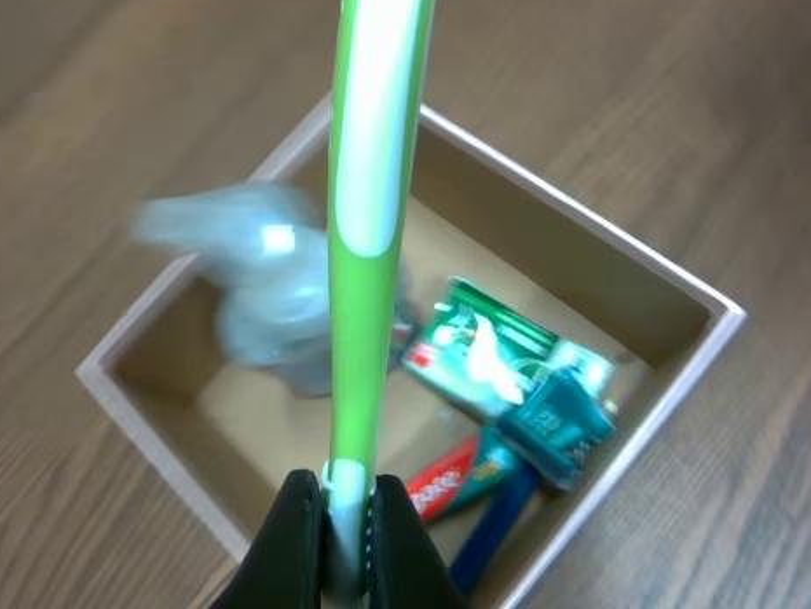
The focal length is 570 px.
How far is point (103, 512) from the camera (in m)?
0.33
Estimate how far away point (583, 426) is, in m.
0.26
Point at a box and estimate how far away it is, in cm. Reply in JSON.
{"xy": [217, 423], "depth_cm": 33.1}
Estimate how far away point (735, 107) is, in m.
0.33
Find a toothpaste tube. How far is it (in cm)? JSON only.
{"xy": [480, 463], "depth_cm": 26.4}
